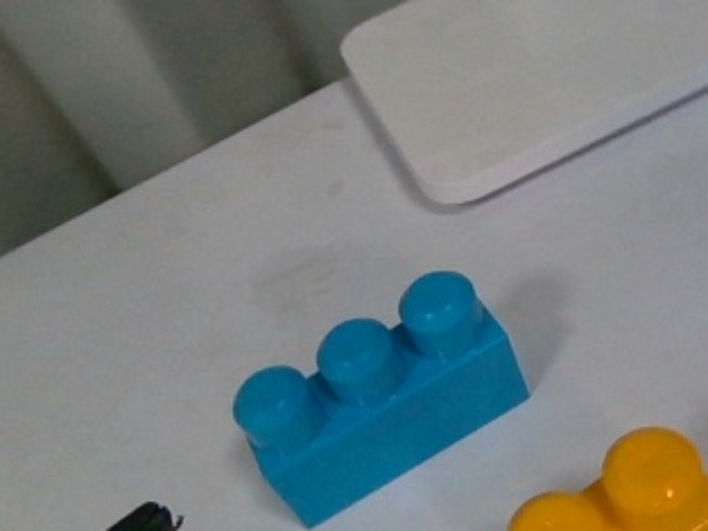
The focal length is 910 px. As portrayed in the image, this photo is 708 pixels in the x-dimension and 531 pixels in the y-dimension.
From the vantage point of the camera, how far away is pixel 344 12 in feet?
1.908

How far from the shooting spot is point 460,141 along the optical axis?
0.423 meters

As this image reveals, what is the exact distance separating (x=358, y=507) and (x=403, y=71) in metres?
0.245

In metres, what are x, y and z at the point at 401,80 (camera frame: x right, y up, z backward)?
(0.025, 0.093, -0.474)

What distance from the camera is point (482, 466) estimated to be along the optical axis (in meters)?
0.316

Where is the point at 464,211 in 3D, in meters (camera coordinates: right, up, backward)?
(0.051, 0.025, -0.418)

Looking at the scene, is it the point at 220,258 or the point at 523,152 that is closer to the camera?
the point at 523,152

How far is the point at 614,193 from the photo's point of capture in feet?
1.284

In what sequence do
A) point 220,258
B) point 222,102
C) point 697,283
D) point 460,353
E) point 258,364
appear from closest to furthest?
point 460,353
point 697,283
point 258,364
point 220,258
point 222,102

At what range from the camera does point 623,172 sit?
15.71 inches

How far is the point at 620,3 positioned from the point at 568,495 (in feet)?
0.994

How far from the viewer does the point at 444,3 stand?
0.512 m

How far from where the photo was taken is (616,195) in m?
0.390

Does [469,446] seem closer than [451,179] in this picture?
Yes

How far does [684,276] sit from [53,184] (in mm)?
414

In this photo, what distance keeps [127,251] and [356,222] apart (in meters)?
0.131

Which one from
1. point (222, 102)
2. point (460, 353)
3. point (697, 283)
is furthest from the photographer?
point (222, 102)

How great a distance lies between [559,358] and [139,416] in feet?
0.606

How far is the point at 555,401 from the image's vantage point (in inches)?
12.77

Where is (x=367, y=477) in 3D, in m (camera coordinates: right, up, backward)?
(0.005, -0.076, -0.318)

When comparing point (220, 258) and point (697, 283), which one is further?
point (220, 258)

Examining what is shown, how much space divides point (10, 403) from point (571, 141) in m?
0.288

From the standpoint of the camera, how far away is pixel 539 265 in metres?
0.376
